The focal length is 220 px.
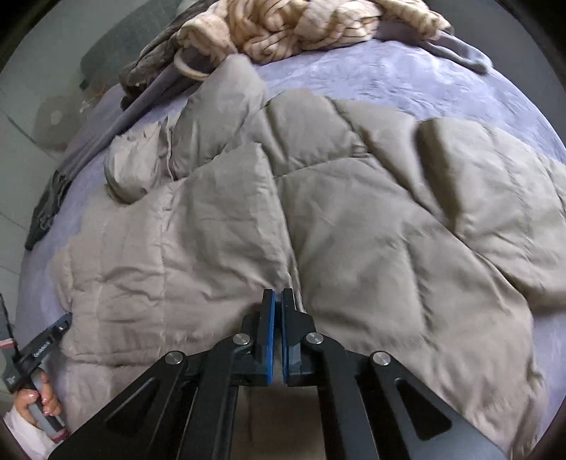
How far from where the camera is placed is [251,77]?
180 millimetres

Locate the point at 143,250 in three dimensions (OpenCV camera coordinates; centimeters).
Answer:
(-12.2, 0.9, 16.8)

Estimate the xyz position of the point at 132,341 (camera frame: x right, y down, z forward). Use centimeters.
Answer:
(-12.2, 8.4, 13.7)

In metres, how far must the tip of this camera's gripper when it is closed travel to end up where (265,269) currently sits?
0.02

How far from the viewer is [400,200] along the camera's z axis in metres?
0.12

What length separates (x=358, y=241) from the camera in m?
0.12

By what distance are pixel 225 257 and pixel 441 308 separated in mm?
136

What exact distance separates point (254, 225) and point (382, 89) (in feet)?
0.75

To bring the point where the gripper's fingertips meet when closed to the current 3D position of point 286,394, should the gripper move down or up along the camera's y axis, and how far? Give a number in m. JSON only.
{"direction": "down", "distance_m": 0.046}

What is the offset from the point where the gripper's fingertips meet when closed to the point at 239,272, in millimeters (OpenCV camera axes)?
(-26, -16, 4)

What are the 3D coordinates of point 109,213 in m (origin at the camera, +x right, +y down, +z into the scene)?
(-0.225, -0.035, 0.221)

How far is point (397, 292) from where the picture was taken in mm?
103

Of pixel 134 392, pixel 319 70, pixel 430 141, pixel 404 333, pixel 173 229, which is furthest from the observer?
pixel 319 70

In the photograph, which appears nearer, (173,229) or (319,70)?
(173,229)

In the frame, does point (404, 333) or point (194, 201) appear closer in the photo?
point (404, 333)

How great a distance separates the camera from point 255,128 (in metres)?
0.17

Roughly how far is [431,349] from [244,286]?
0.12 m

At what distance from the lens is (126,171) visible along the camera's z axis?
20.5cm

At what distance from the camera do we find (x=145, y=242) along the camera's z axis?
0.17 metres

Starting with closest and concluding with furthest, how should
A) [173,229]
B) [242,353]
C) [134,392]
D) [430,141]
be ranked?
[134,392]
[242,353]
[430,141]
[173,229]

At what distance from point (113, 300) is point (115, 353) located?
0.05 metres

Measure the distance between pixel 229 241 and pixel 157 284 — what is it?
0.07m

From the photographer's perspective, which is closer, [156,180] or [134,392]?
[134,392]

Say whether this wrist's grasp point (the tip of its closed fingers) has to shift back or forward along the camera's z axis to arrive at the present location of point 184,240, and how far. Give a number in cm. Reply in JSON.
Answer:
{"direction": "forward", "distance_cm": 2.9}

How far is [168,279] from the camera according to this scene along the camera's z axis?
0.486 feet

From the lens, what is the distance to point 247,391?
0.338 feet

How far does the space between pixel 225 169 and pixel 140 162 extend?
0.13 meters
